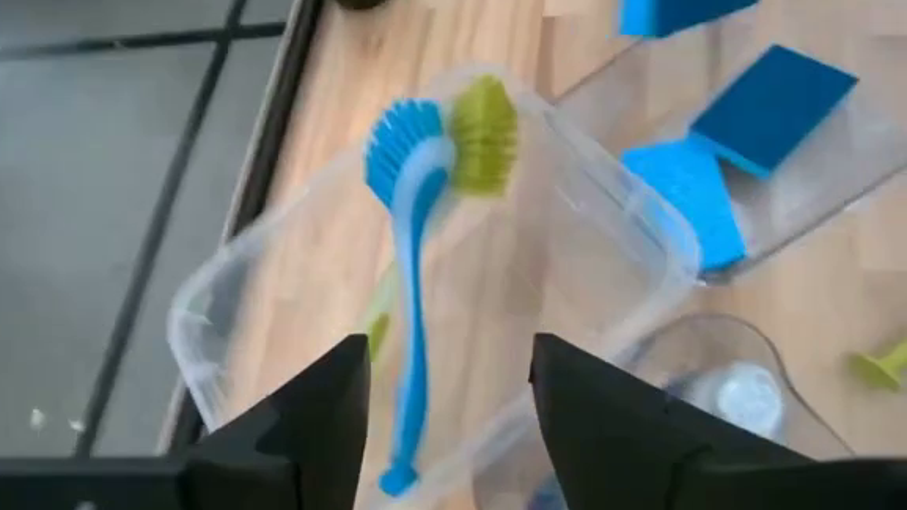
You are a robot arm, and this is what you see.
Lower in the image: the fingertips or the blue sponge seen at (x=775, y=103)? the fingertips
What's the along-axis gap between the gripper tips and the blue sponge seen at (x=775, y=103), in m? 0.29 m
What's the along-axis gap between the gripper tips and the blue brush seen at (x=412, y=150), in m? 0.19 m
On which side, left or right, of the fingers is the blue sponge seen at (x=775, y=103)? right
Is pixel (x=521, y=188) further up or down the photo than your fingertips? up
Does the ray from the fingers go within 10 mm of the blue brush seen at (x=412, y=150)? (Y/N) N
